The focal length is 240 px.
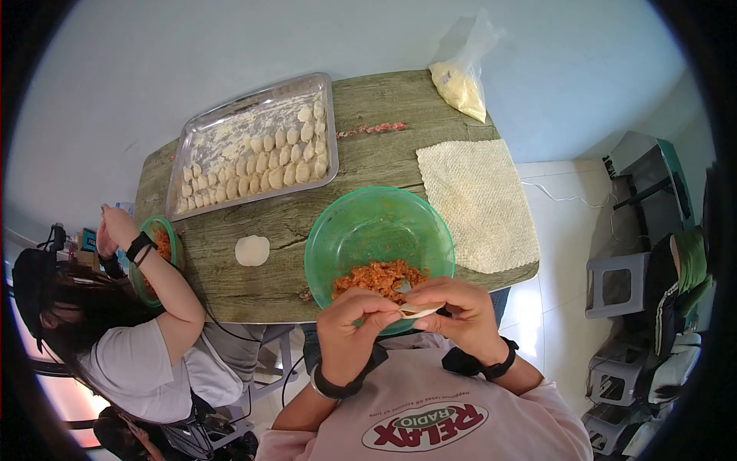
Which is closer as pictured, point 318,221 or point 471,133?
point 318,221

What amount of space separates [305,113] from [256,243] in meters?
0.328

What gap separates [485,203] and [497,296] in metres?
0.273

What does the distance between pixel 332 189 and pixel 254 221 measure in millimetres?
191

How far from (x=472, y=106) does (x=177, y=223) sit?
83.8 centimetres

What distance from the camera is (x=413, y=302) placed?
0.764ft

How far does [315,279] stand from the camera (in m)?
0.371

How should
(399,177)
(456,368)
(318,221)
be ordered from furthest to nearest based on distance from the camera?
(399,177), (318,221), (456,368)

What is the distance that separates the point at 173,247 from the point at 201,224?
0.350 ft

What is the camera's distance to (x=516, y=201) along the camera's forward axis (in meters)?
0.429

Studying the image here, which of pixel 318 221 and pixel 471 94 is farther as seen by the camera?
pixel 471 94

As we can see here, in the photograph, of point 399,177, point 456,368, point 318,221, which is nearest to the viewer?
point 456,368

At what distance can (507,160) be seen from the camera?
0.455 meters

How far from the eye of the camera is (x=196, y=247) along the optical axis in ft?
1.594

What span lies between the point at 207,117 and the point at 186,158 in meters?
0.139

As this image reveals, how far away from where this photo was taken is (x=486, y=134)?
48.1 cm

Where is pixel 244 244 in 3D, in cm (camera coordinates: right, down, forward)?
(-26.2, 5.0, 46.9)

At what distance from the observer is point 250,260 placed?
18.09 inches

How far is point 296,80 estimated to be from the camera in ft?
1.718

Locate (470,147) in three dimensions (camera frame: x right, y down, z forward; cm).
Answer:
(23.8, -16.5, 47.1)

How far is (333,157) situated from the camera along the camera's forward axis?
44.5 centimetres

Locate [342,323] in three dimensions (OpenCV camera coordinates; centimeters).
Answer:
(-2.2, 10.3, 22.3)
